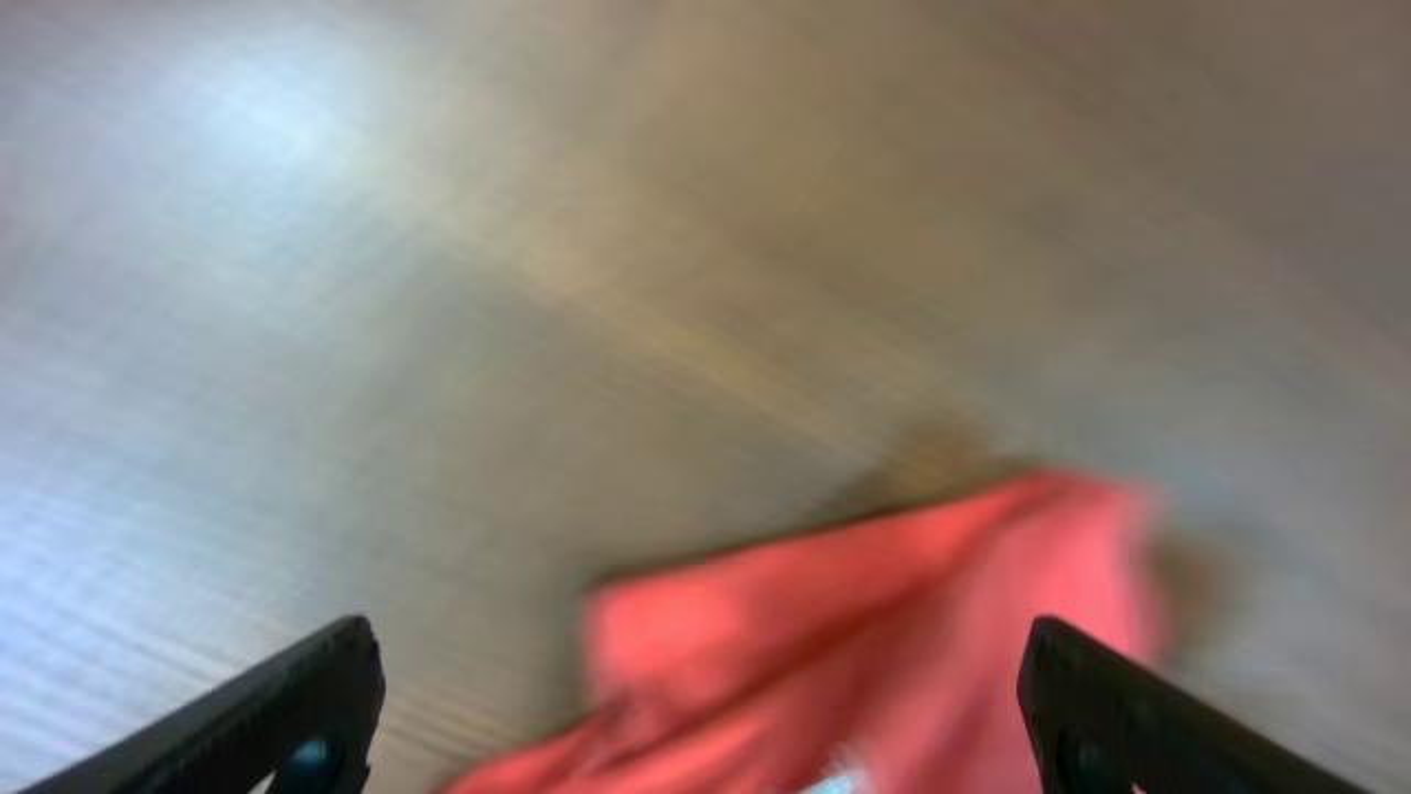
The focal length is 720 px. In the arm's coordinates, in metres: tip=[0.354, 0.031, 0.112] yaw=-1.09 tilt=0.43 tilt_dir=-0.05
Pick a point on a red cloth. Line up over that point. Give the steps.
Red cloth: at (805, 660)
Where the gripper would land: (609, 473)
Gap right in the picture ≈ 0.065 m
Gap up in the picture ≈ -0.066 m
Picture right, in the arm's axes = (cos(yaw), sin(yaw)) = (cos(-1.09), sin(-1.09)) = (0.462, -0.887)
Picture up, in the arm's axes = (-sin(yaw), cos(yaw)) = (0.887, 0.462)
Move = gap right × picture right + gap up × picture up = 0.065 × (0.462, -0.887) + (-0.066) × (0.887, 0.462) = (-0.029, -0.088) m
New position = tip + move = (0.354, 0.031) + (-0.029, -0.088) = (0.325, -0.057) m
Distance to move = √((-0.029)² + (-0.088)²) = 0.093 m
Lined up already (within 0.02 m)? 0.093 ≥ 0.02, so no
